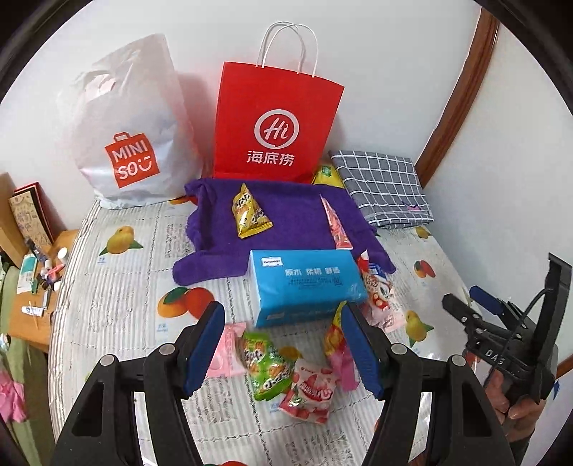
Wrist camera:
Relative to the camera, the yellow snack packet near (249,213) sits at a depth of 0.365 m.
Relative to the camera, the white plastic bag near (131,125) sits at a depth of 0.240 m.
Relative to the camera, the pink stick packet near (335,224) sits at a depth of 0.423 m.
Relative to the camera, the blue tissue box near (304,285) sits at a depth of 0.268 m.
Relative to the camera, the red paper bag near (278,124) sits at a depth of 0.357 m.
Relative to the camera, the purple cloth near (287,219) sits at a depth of 0.431 m.
